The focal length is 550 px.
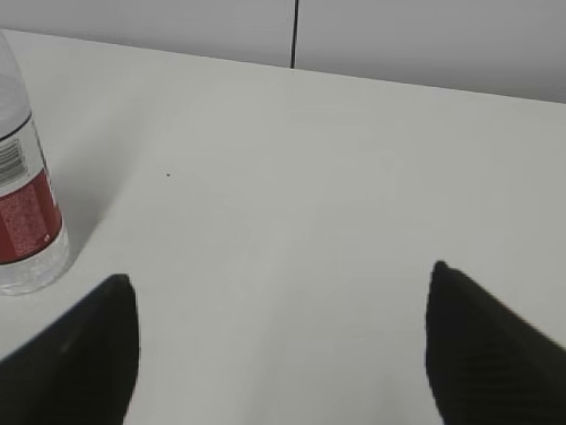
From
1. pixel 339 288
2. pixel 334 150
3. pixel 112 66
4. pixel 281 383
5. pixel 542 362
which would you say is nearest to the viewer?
pixel 542 362

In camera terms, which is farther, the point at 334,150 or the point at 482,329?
the point at 334,150

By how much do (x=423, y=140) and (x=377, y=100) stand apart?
3.10 inches

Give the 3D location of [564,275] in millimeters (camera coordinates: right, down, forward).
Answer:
(207, 46, 412)

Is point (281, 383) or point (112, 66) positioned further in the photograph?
point (112, 66)

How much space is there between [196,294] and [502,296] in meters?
0.21

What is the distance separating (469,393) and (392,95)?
0.52 meters

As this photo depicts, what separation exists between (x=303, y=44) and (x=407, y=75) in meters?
0.12

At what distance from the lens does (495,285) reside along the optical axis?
0.40m

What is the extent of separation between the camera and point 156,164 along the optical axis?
483 mm

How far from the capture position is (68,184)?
0.46 metres

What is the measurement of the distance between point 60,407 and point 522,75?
0.64 m

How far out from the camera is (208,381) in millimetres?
337

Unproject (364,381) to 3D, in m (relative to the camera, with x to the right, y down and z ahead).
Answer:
(0.049, 0.102, 0.341)

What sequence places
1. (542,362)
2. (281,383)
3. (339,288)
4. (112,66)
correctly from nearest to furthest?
(542,362)
(281,383)
(339,288)
(112,66)

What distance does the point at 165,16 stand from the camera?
0.62 m

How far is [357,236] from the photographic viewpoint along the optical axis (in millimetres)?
431

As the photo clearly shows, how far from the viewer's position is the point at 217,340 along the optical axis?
35.7cm

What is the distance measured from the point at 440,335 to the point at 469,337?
0.01 m

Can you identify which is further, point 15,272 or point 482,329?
point 15,272

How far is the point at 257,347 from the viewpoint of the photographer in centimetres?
35.5

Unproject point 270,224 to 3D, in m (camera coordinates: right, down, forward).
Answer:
(-0.010, 0.009, 0.436)

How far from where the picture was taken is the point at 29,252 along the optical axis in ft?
1.15
